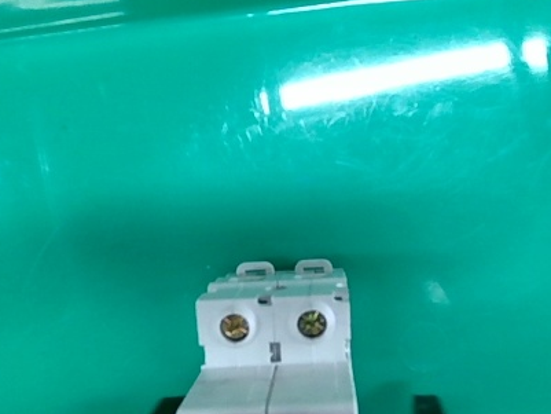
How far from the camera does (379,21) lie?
154 mm

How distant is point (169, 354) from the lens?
168 millimetres

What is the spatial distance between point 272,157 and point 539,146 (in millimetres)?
80

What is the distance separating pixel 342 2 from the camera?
0.154m

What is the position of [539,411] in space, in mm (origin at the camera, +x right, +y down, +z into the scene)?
(84, 65, 158)

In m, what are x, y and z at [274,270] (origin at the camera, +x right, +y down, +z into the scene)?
(0.000, 0.019, 0.161)

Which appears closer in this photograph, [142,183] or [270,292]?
[270,292]

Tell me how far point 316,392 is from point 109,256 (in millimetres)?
84

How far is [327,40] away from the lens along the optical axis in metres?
0.156

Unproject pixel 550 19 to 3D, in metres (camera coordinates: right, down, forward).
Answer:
(0.080, -0.055, 0.148)

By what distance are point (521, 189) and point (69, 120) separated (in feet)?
0.447

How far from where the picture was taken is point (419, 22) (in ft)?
0.500

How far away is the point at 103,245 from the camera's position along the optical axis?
16.7 centimetres

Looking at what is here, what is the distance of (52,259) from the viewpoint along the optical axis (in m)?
0.169

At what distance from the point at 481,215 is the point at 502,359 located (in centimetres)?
4.6

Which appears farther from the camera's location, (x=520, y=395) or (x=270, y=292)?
(x=520, y=395)

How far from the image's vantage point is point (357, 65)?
15.5 cm

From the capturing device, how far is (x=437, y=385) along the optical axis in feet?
0.527

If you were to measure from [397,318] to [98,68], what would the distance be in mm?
116

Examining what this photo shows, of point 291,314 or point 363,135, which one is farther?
point 363,135

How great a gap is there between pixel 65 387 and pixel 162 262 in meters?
0.051
